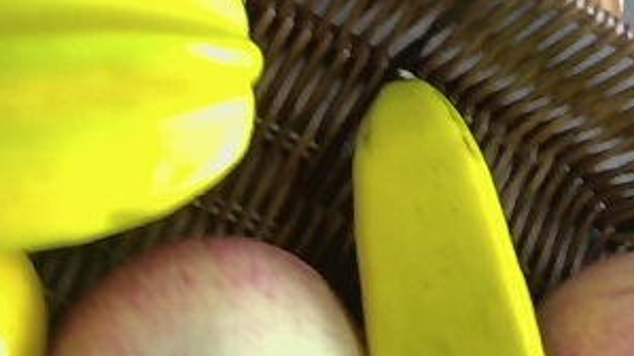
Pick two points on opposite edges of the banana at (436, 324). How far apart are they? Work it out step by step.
Actual size ≈ 3.6 cm
Opposite edges: (367, 336), (532, 308)
Apparent size = √((532 − 367)² + (336 − 308)²) = 167 px
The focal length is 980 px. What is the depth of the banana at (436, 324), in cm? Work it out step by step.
Depth = focal length × actual size / apparent size = 980 × 3.6 / 167 = 21.1 cm
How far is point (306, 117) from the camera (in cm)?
26.3
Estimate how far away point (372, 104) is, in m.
0.251
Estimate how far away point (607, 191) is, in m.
0.282
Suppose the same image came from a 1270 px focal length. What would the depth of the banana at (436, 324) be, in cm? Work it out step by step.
Depth = focal length × actual size / apparent size = 1270 × 3.6 / 167 = 27.4 cm
